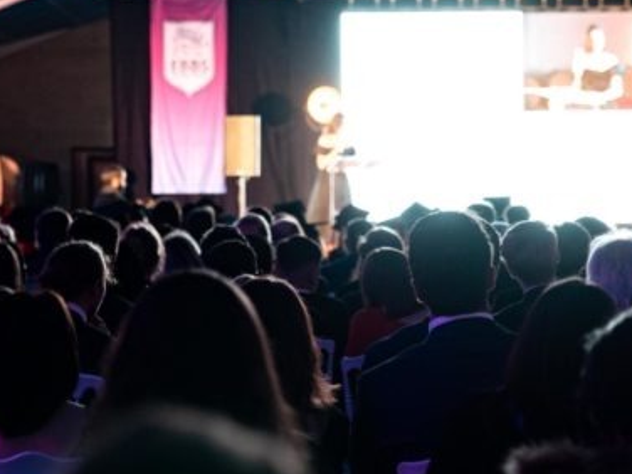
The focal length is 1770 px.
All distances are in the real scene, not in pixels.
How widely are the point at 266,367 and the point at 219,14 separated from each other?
16257 mm

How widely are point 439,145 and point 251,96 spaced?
254 centimetres

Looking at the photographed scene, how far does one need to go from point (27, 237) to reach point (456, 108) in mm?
5571

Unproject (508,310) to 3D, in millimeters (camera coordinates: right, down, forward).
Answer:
(601, 228, 5503)

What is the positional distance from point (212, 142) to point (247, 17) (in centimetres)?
140

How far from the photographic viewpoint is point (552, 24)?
58.5ft

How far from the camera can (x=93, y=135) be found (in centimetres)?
2306

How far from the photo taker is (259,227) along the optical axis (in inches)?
366

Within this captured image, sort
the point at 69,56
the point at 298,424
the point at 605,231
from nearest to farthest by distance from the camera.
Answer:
the point at 298,424 → the point at 605,231 → the point at 69,56

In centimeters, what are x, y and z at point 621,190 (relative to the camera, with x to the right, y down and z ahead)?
(312, -47, 1803)

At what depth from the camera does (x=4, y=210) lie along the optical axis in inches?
779

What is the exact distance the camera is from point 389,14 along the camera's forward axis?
707 inches

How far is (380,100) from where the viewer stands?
18.0 metres

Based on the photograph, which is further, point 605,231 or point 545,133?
point 545,133

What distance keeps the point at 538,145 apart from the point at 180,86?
13.0ft

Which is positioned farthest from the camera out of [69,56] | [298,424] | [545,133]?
[69,56]

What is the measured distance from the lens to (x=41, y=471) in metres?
3.47

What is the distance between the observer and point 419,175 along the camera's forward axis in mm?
17725

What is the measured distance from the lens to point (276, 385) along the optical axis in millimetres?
2979

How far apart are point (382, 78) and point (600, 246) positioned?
12622 millimetres

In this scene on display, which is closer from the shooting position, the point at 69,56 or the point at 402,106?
the point at 402,106

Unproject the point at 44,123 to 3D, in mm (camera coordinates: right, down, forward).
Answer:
(-3490, -1457, 23010)

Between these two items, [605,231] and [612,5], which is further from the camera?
[612,5]
